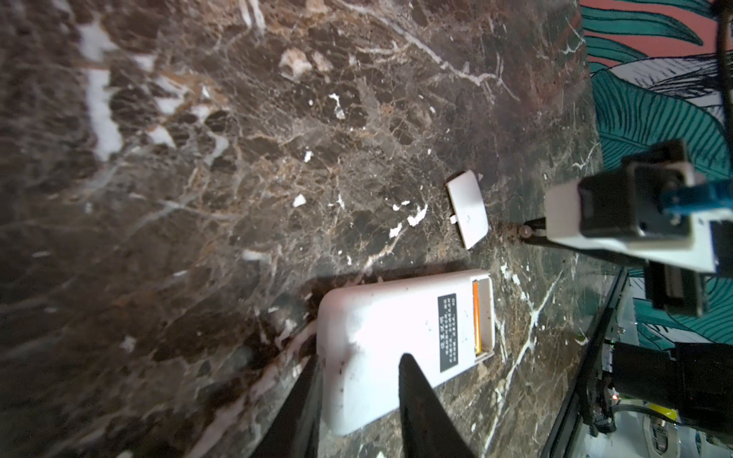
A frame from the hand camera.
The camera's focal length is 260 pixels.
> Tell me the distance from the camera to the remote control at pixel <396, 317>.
4.7 inches
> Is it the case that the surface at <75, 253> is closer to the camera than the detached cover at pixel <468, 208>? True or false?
true
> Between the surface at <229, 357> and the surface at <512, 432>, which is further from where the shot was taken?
the surface at <512, 432>
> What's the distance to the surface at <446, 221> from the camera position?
7.1 inches
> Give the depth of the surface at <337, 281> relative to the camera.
4.9 inches
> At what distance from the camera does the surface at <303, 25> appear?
4.8 inches
